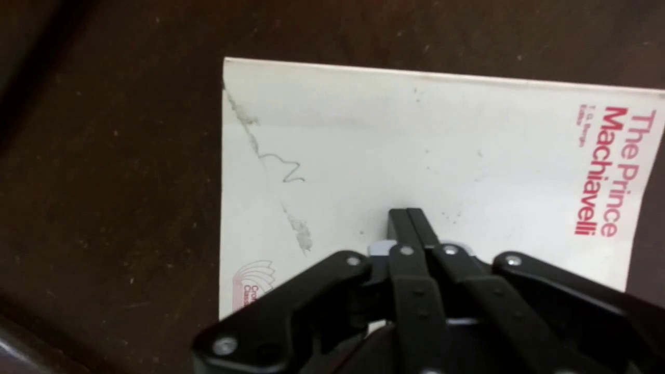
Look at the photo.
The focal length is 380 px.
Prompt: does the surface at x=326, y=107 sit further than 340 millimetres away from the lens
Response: nope

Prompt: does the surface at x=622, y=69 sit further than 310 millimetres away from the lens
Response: nope

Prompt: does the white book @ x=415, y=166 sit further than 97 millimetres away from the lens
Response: yep

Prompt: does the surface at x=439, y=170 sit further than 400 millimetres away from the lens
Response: nope

